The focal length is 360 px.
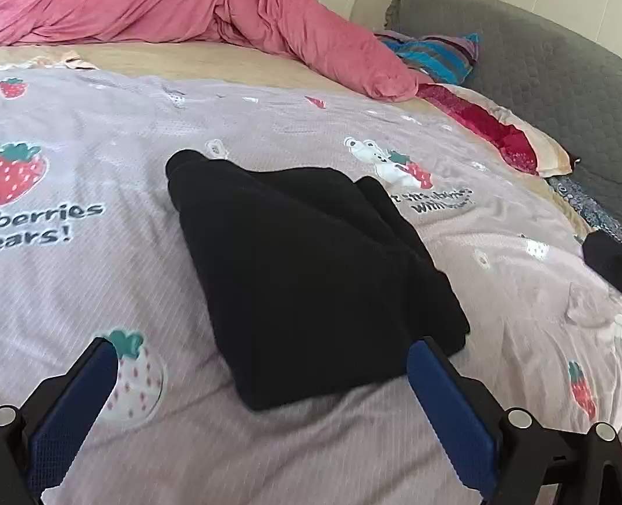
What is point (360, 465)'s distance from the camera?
0.651 ft

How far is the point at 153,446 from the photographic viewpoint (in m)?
0.168

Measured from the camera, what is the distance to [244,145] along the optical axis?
1.517 feet

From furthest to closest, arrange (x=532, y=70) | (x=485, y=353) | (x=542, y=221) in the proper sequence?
(x=532, y=70) → (x=542, y=221) → (x=485, y=353)

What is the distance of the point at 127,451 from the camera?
159 mm

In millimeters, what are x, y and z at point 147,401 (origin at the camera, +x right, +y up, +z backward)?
(-97, -93, -190)

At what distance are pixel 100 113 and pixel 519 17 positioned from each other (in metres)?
1.795

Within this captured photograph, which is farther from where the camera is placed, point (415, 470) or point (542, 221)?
point (542, 221)

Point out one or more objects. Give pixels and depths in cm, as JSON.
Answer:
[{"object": "folded black garment", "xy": [308, 281], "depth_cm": 22.6}]

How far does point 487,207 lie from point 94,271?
23.67 inches

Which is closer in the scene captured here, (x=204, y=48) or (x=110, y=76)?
(x=110, y=76)

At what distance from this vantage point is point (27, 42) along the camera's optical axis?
2.175ft

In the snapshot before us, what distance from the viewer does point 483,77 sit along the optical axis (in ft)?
4.545

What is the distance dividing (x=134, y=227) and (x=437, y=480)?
32.3 cm

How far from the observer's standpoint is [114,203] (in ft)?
1.014

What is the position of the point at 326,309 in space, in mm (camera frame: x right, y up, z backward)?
(10, -35, -222)

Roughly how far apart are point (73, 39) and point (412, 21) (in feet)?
5.780

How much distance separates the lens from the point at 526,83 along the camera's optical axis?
1.218 meters
